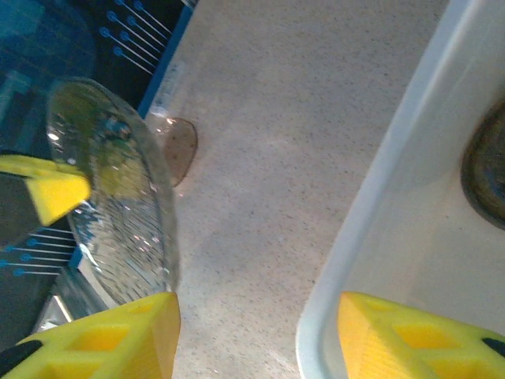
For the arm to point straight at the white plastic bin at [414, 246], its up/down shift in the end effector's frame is 4.9 in down.
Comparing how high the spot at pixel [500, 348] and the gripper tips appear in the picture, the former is lower.
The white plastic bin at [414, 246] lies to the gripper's right.
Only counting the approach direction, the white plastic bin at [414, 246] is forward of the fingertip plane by 7.8 in.
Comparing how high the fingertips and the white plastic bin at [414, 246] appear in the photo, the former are lower.
